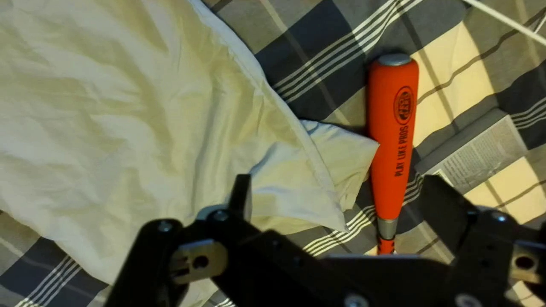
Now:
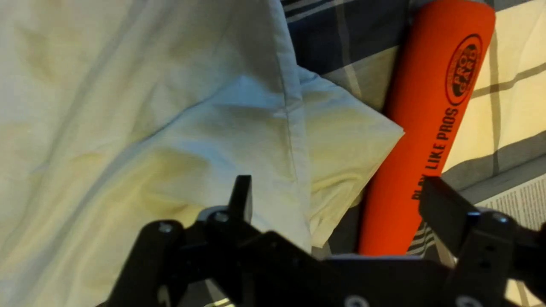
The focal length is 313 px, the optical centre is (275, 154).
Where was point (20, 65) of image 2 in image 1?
[163, 174]
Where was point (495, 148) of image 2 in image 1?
[452, 119]
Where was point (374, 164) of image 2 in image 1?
[367, 163]
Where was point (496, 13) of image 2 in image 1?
[423, 48]
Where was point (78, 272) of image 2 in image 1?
hidden
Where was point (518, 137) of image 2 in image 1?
[467, 106]
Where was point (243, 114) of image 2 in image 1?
[284, 164]
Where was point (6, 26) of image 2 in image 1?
[151, 159]
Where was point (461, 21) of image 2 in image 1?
[394, 80]
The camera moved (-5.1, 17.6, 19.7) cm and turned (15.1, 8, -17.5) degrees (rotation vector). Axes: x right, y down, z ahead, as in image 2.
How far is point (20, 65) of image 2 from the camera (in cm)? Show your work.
Match in image 1: (163, 174)
Lens distortion: small
With the camera's turn undone = (163, 174) rotated by (-15.1, -8, 17.5) degrees = (91, 217)
Shift in y = 217 - 65 = 152 px
Pixels from centre = 217 - 154 = 63 px
Depth = (focal length · move down - pixels from centre · move ahead) / shift = (313 · 17.6 - 63 · 19.7) / 152 = (5508.8 - 1241.1) / 152 = 4267.7 / 152 = 28.1 cm
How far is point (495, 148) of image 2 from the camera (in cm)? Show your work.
Match in image 1: (452, 119)
Lens distortion: small
With the camera's turn undone = (452, 119) rotated by (-15.1, -8, 17.5) degrees = (392, 247)
Shift in x = 392 - 495 = -103 px
Pixels from centre = 392 - 275 = 117 px
Depth = (focal length · move right - pixels from centre · move ahead) / shift = (313 · (-5.1) - 117 · 19.7) / (-103) = (-1596.3 - 2304.9) / (-103) = -3901.2 / (-103) = 37.9 cm
